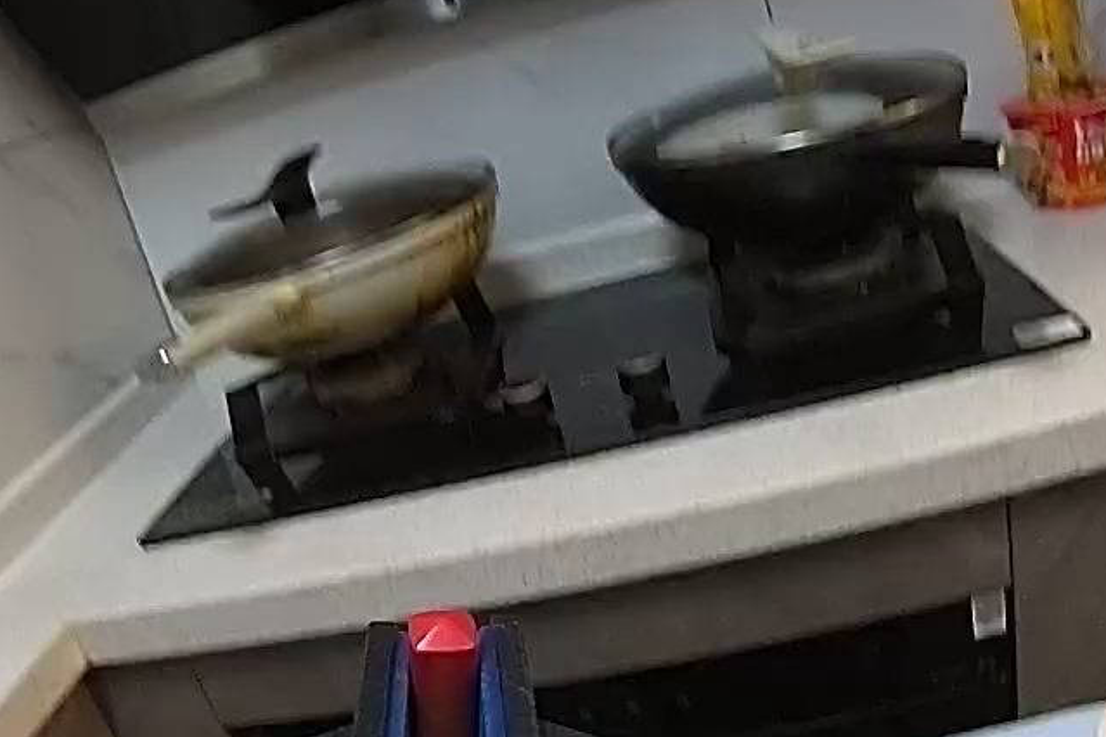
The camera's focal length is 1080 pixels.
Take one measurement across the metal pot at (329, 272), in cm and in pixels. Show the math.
True size: about 27.6 cm
Edges: (185, 264), (489, 241)
Apparent size = sqrt((489 - 185)^2 + (264 - 241)^2) = 305 px
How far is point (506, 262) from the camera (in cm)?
120.5
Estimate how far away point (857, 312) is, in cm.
81.5
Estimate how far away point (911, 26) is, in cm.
104.3
